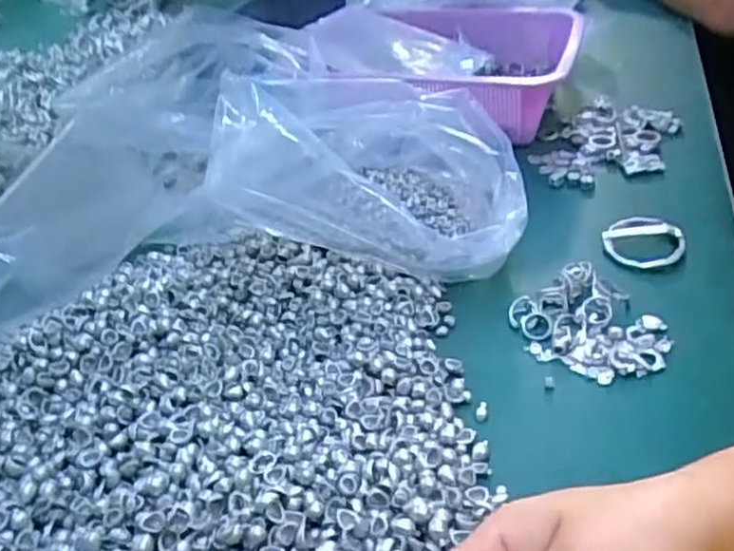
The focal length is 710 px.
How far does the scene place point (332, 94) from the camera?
52.8 cm

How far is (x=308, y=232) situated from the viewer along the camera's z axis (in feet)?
1.69

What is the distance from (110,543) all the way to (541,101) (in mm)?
488

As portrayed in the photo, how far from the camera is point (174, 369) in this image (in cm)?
44.4

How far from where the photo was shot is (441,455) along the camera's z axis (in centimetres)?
39.8

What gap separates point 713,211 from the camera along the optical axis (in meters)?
0.56

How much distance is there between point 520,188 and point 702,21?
0.45 meters

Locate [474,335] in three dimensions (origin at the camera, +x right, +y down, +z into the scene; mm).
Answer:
(73, 41, 484)

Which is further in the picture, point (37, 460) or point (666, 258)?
point (666, 258)

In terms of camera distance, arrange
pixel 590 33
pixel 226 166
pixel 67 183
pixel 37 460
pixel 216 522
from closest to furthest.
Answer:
1. pixel 216 522
2. pixel 37 460
3. pixel 226 166
4. pixel 67 183
5. pixel 590 33

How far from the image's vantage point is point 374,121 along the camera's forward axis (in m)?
0.55

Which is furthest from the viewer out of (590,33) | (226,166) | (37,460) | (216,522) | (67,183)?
(590,33)

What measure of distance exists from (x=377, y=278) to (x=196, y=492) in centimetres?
20.4

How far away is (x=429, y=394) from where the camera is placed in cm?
43.4

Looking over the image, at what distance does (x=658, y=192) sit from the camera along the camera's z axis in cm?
59.1

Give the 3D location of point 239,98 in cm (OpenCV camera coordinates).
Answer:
(-8.8, -12.3, 49.7)

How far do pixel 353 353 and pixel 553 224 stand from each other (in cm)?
21.4

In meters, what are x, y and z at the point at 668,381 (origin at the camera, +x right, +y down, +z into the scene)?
(0.185, 0.065, 0.435)

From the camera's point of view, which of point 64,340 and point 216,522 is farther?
point 64,340

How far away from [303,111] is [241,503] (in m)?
0.30

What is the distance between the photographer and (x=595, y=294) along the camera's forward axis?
491 millimetres

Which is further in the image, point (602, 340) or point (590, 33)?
point (590, 33)

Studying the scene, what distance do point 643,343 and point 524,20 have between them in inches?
15.77
